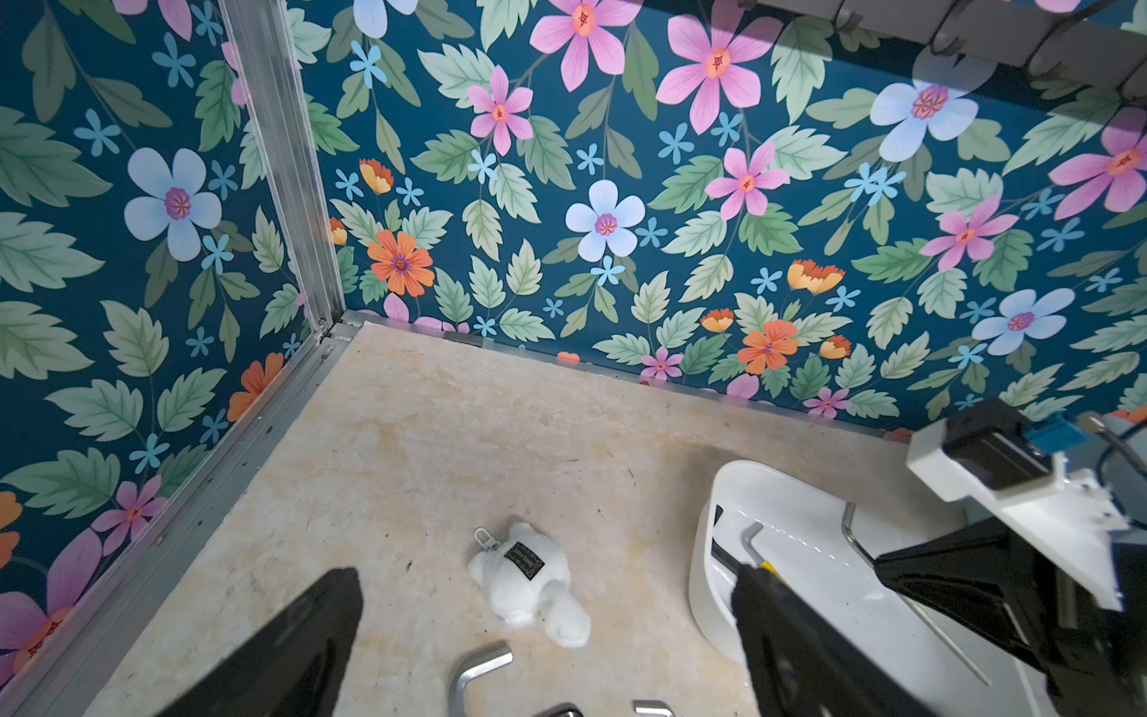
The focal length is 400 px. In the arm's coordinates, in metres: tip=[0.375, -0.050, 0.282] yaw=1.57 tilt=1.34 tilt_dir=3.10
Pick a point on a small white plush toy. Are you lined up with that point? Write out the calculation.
Small white plush toy: pixel (520, 571)
Where the gripper would land if lowered vertically: below the picture
Error right in the picture: about 0.013 m
Error up in the picture: about 0.101 m
Picture right, in the arm's axes = (cos(yaw), sin(yaw)) = (cos(1.57), sin(1.57)) = (0.001, 1.000)
Picture up, in the arm's axes = (-sin(yaw), cos(yaw)) = (-1.000, 0.001)
Move = error right * picture right + error up * picture up = 0.013 * (0.001, 1.000) + 0.101 * (-1.000, 0.001) = (-0.101, 0.013) m
Goal = tip + move = (0.375, -0.050) + (-0.101, 0.013) = (0.274, -0.037) m
Distance to move = sqrt((-0.101)^2 + 0.013^2) = 0.102 m
Lined up (within 0.02 m)? 0.102 >= 0.02, so no
